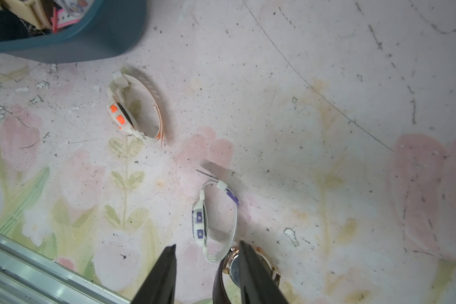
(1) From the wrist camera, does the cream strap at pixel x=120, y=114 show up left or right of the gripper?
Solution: left
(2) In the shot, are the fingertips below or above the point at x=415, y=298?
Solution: Above
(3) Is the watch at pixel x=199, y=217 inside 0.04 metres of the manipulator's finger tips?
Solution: No
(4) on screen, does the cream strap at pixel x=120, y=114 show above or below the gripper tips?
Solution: Above
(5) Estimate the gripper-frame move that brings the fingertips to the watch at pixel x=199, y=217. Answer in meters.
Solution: left by 0.005, down by 0.027 and forward by 0.051
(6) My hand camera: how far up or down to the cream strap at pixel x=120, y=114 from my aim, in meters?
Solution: up by 0.044
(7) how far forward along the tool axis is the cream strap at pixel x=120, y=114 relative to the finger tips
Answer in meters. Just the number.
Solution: 0.089
